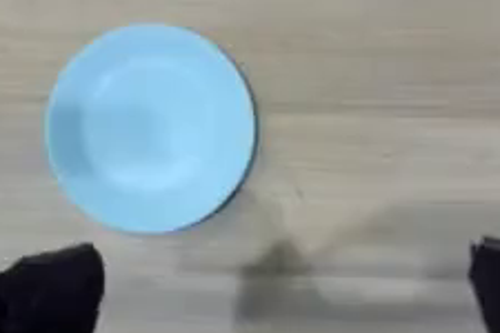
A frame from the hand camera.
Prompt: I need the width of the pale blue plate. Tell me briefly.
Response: Width-wise, the pale blue plate comes in at 11.5 cm.

